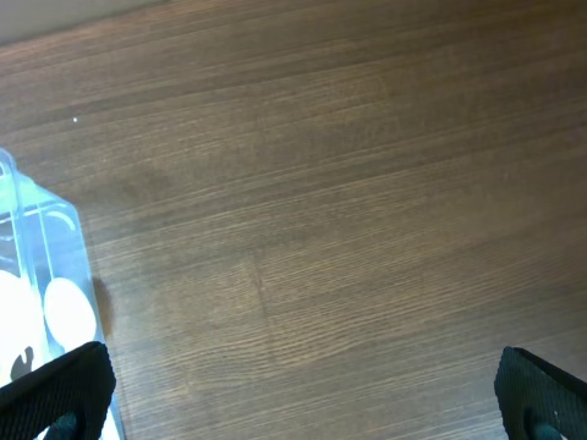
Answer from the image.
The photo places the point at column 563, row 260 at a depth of 13.4 inches.
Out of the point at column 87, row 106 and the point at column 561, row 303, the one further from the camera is the point at column 87, row 106.
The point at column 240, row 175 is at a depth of 14.5 inches.
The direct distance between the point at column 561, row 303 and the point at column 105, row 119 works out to 17.7 inches.
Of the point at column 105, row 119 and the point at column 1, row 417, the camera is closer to the point at column 1, row 417.
